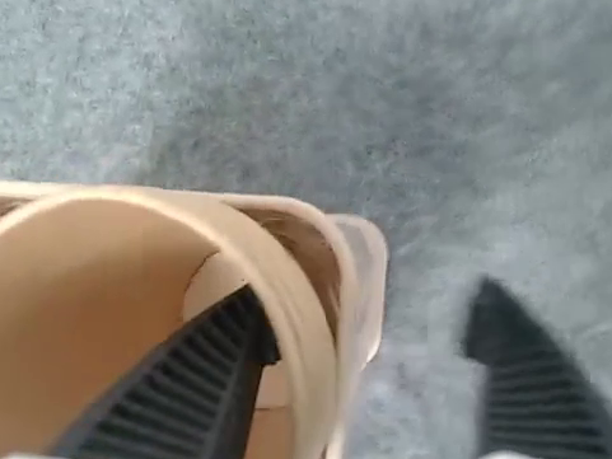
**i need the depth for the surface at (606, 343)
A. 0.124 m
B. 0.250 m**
B

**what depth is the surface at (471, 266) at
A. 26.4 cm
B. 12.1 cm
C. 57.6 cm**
A

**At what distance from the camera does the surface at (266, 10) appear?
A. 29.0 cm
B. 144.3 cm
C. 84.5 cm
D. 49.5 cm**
A

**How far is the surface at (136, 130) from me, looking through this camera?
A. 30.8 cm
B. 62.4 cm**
A

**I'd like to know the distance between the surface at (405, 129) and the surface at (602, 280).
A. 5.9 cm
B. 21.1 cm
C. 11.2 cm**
C

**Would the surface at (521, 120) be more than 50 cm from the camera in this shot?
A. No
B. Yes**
A

